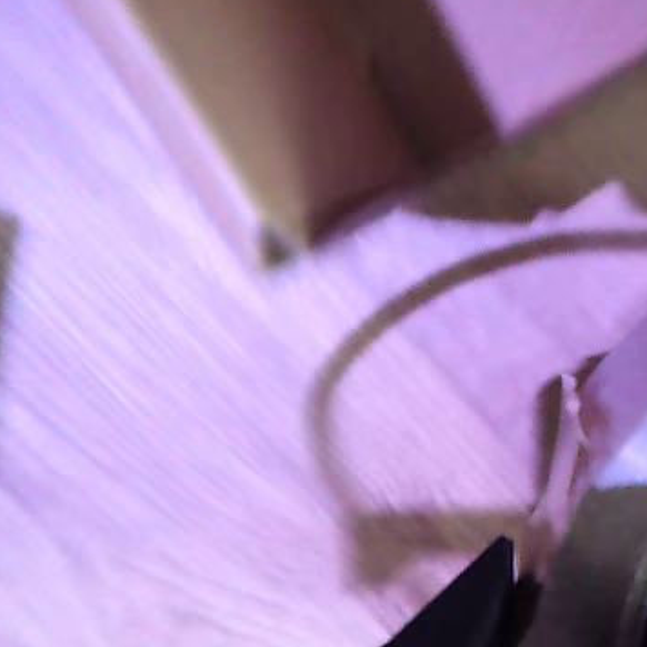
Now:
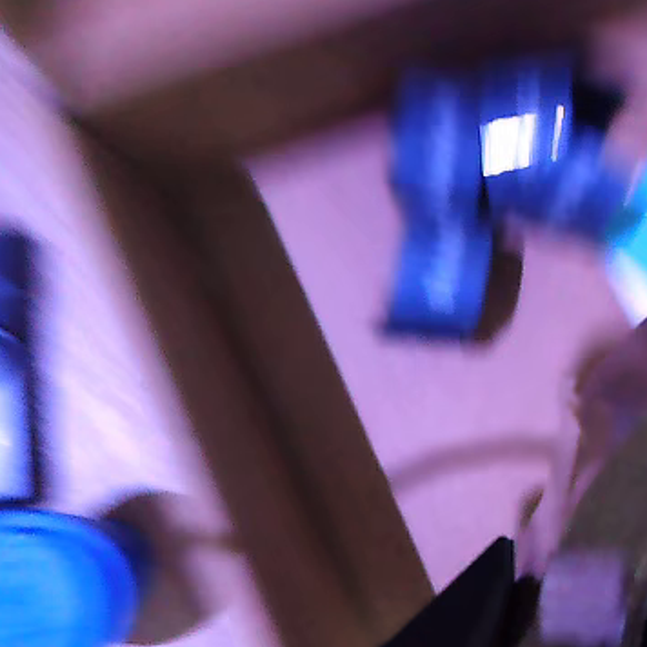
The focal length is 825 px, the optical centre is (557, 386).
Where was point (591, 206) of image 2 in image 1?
out of view
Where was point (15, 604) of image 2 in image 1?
out of view
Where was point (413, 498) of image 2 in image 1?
out of view
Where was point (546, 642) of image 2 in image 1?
moved
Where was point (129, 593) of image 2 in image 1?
out of view
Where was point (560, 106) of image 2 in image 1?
out of view
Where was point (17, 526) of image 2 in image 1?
out of view
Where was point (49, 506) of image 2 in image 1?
out of view
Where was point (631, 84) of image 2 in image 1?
out of view
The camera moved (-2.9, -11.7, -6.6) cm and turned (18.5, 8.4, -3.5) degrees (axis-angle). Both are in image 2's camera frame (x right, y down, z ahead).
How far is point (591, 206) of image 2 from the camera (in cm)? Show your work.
In image 1: out of view, so can't triangulate
Depth by eye ~ 20.1 cm
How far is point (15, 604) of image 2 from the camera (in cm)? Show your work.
In image 1: out of view, so can't triangulate
Depth by eye ~ 16.1 cm
